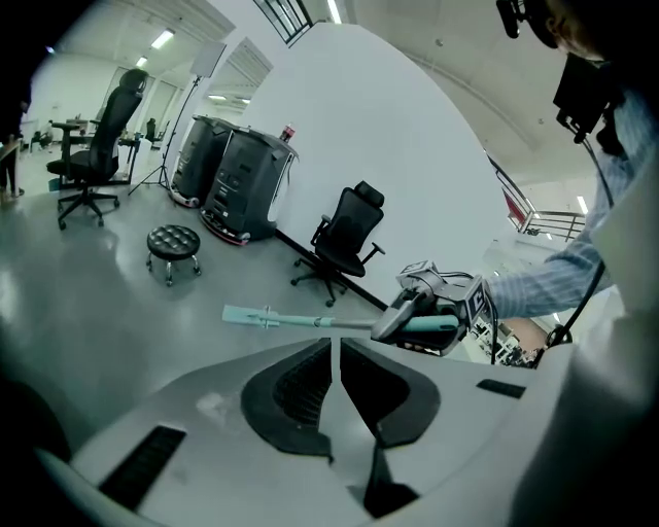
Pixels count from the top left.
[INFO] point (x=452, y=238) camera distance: 1614 mm
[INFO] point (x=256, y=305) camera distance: 1042 mm
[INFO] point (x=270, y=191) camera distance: 1491 mm
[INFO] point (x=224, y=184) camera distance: 1226 mm
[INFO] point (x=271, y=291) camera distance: 1238 mm
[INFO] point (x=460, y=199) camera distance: 1470 mm
